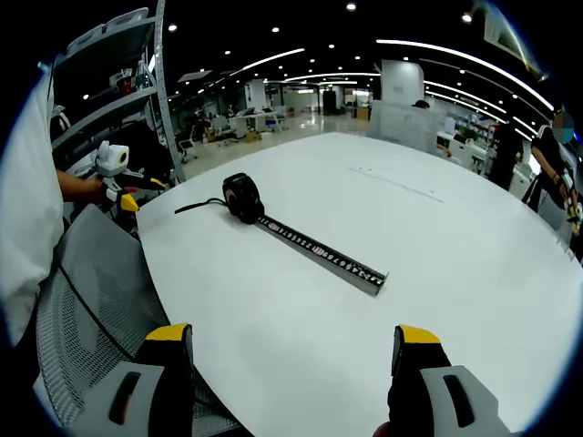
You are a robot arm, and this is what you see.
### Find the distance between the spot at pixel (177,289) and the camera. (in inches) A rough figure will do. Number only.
9

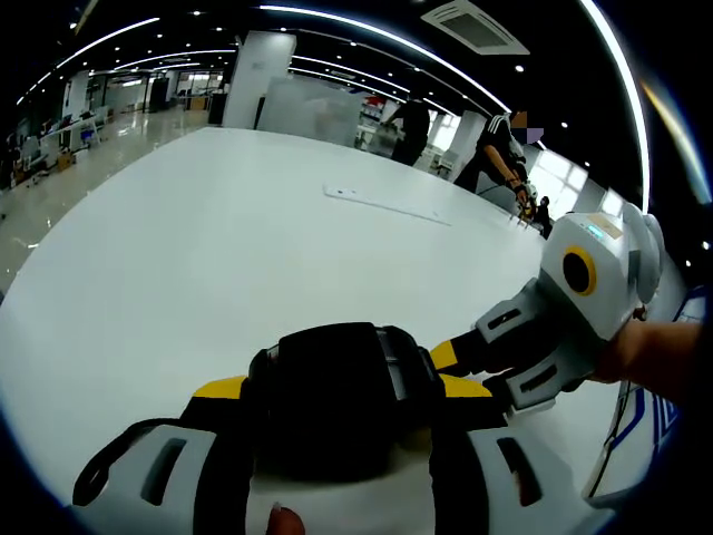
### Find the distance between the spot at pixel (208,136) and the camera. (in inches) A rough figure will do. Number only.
23

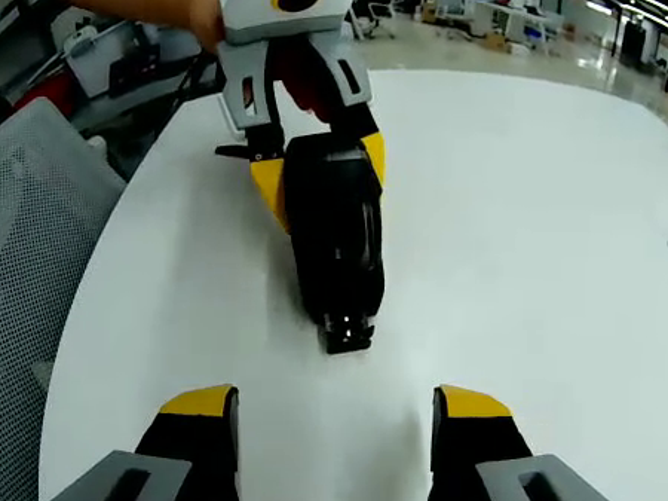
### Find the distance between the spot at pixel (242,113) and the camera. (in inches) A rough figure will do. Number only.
7

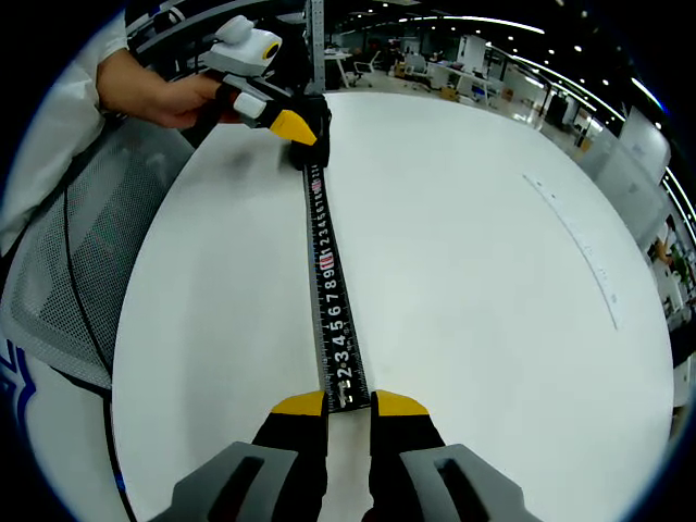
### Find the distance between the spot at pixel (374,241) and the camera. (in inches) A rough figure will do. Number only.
7

